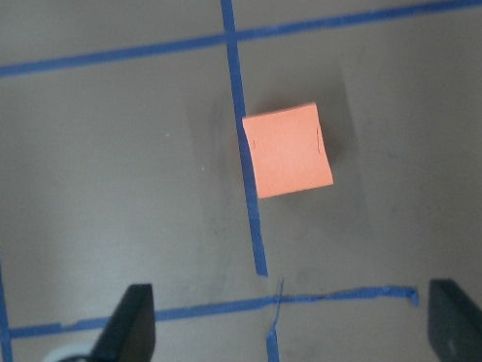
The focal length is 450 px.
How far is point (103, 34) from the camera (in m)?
0.41
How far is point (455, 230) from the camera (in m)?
0.40
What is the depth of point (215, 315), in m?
0.41
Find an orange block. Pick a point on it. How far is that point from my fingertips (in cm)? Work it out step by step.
Where the fingertips would meet: pixel (288, 292), depth ~ 16.0 cm
Orange block: pixel (286, 143), depth ~ 35.2 cm
Forward = object depth - fingertip depth = 35.2 - 16.0 = 19.2 cm
Right of the fingertips ~ 1.3 cm
Down from the fingertips ~ -4.7 cm
Straight-line distance = sqrt(forward**2 + right**2 + down**2) = sqrt(19.2**2 + 1.3**2 + (-4.7)**2) = 19.8 cm
